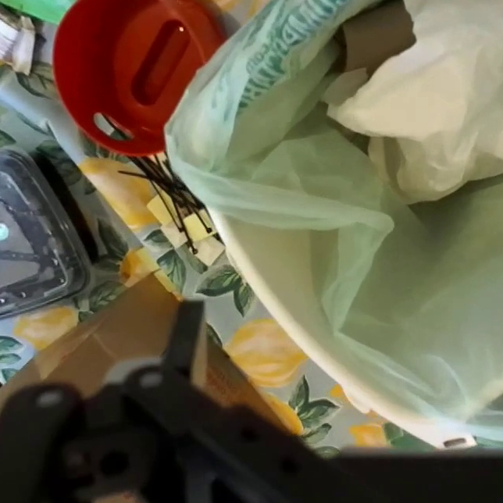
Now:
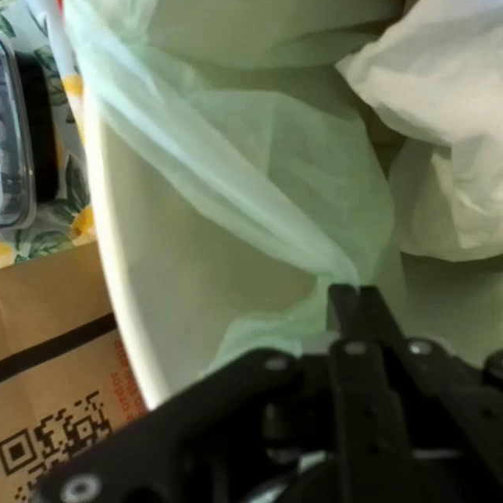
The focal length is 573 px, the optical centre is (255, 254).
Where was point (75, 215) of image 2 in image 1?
[119, 263]
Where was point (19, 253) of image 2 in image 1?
[80, 310]
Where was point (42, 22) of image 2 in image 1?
[44, 126]
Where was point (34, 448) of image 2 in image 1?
hidden
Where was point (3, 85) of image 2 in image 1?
[34, 187]
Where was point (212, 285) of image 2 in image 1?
[316, 279]
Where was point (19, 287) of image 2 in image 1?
[120, 334]
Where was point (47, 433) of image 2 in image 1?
hidden
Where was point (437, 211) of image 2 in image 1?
[415, 172]
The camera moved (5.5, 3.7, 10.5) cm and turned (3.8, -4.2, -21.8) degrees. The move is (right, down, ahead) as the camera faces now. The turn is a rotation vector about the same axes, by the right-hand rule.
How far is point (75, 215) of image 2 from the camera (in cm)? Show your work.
Match in image 1: (119, 263)
Lens distortion: small
With the camera's turn undone = (119, 263) rotated by (-3.8, 4.2, 21.8) degrees = (161, 257)
Disparity in x = 161 - 75 = 86 px
Pixels from centre = 161 - 255 = -94 px
Depth = (focal length · move right - pixels from centre · move ahead) / disparity = (573 · 5.5 - (-94) · 10.5) / 86 = (3151.5 - (-987)) / 86 = 4138.5 / 86 = 48.1 cm
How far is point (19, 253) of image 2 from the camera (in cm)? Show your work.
Match in image 1: (80, 310)
Lens distortion: small
With the camera's turn undone = (80, 310) rotated by (-3.8, 4.2, 21.8) degrees = (108, 286)
Disparity in x = 108 - 19 = 89 px
Pixels from centre = 108 - 255 = -147 px
Depth = (focal length · move right - pixels from centre · move ahead) / disparity = (573 · 5.5 - (-147) · 10.5) / 89 = (3151.5 - (-1543.5)) / 89 = 4695 / 89 = 52.8 cm
